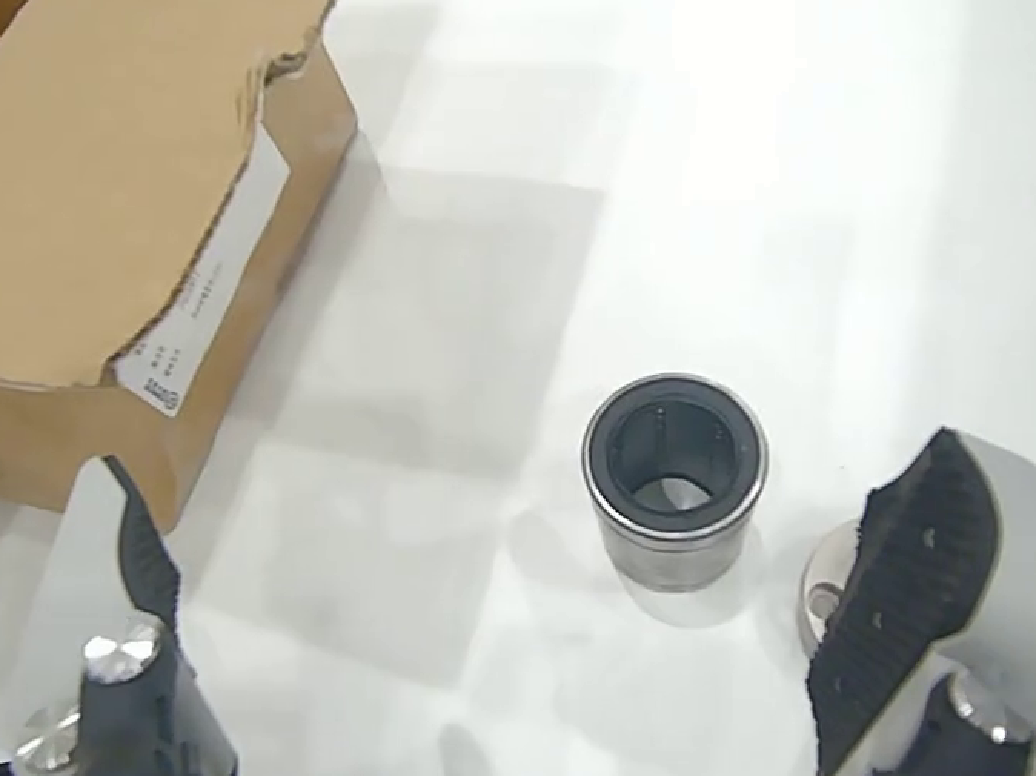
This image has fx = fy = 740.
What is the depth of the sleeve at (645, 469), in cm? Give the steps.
Real span ~ 5.1 cm
Endpoints: (583, 443), (750, 514)
Span in the image = sqrt((750 - 583)**2 + (514 - 443)**2) = 181 px
Distance from the camera = focal length * real span / span in the image = 740 * 5.1 / 181 = 20.9 cm
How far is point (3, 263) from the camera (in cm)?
15.8
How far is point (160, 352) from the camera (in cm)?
28.0
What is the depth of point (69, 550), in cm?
9.9
